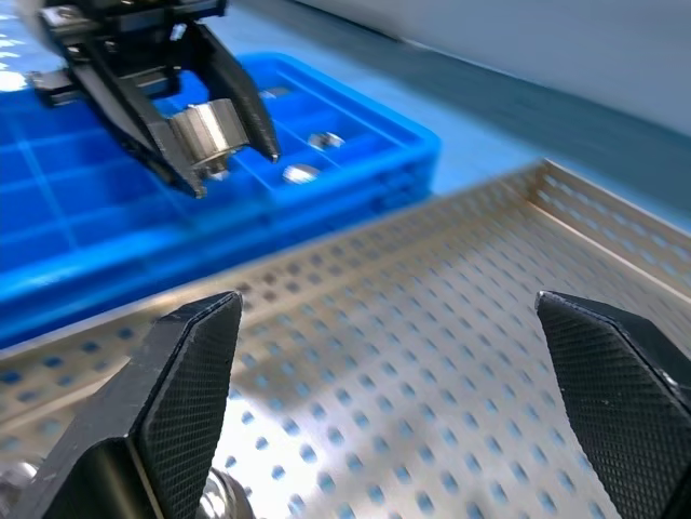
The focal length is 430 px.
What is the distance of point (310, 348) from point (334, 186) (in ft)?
0.310

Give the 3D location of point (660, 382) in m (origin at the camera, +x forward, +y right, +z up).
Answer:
(0.064, 0.049, -0.019)

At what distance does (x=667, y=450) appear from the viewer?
0.203ft

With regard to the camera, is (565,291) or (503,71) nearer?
(565,291)

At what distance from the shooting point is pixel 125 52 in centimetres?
18.1

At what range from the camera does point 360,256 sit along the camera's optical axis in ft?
0.916

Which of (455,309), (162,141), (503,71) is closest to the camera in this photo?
(162,141)

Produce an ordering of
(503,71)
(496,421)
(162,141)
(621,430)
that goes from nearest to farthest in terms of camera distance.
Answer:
(621,430) → (162,141) → (496,421) → (503,71)

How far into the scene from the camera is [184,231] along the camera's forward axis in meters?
0.212

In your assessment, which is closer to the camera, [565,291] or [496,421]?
[496,421]

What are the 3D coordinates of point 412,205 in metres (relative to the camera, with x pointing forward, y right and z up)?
(0.294, 0.050, 0.037)

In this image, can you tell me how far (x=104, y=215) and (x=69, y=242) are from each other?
0.031 m

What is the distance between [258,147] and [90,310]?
117mm

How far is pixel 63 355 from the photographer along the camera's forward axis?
19.8 cm

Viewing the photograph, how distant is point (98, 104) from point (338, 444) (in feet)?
0.581

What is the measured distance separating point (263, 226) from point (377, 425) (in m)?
0.121

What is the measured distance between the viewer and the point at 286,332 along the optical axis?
0.784 ft

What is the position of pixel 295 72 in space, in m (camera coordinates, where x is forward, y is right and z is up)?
(0.413, -0.043, 0.181)

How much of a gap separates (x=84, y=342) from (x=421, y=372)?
17.0 centimetres

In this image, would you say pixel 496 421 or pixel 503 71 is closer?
pixel 496 421

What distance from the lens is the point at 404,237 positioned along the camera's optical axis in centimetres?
29.8

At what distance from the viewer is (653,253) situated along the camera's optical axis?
304mm

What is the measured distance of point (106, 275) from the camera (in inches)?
7.71
